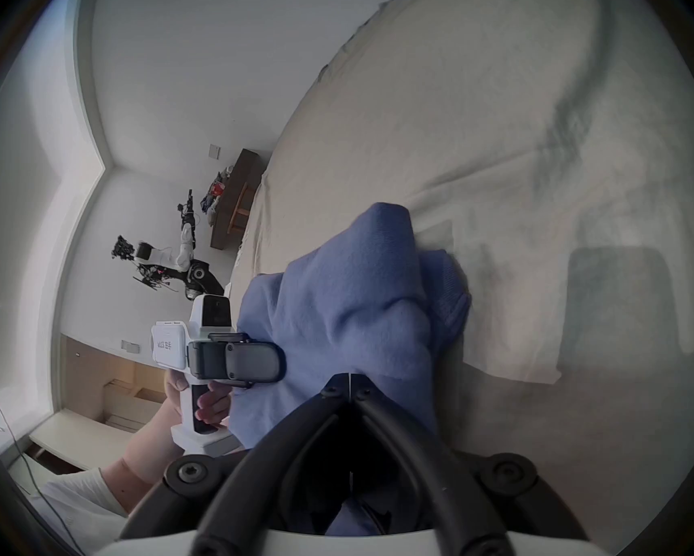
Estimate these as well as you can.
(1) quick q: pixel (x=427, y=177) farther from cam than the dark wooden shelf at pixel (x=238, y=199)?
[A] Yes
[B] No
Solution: B
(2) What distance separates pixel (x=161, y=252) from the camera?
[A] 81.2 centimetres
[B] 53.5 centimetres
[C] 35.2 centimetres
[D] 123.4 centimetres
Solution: D
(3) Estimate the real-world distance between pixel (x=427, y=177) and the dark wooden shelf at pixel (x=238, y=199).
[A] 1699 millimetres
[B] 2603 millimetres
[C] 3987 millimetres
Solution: A
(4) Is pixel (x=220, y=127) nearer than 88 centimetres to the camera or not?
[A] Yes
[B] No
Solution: B
